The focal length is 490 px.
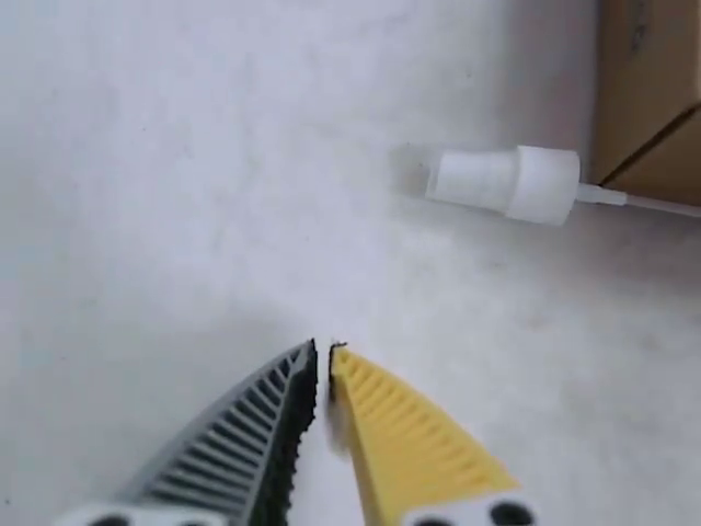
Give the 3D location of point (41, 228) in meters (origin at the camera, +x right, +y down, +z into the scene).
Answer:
(-0.101, -0.012, 0.160)

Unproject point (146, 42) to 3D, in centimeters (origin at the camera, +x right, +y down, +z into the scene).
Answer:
(-7.4, -8.0, 17.9)

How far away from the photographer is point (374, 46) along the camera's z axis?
7.05 inches

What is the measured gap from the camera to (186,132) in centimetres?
17.0

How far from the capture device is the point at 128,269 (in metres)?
0.16

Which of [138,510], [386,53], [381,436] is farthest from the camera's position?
[386,53]

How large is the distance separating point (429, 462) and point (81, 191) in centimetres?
14.1

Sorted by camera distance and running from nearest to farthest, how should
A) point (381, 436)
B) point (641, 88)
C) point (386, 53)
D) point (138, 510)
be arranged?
point (138, 510) → point (381, 436) → point (641, 88) → point (386, 53)

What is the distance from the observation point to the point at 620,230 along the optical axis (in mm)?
163

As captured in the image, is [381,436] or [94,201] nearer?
[381,436]

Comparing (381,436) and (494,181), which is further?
(494,181)

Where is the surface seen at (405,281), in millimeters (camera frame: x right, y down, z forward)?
(17, 5, 158)

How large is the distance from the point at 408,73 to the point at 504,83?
34 mm

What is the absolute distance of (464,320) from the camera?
155mm

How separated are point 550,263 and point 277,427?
106 millimetres

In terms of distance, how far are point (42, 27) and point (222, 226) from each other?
0.10m

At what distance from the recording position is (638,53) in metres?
0.14

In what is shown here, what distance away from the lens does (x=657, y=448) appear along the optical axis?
0.15m

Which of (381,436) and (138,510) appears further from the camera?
(381,436)

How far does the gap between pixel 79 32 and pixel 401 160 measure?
126 mm

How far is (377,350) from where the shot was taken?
0.15 meters

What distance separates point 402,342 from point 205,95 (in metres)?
0.11

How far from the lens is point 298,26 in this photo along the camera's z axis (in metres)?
0.18
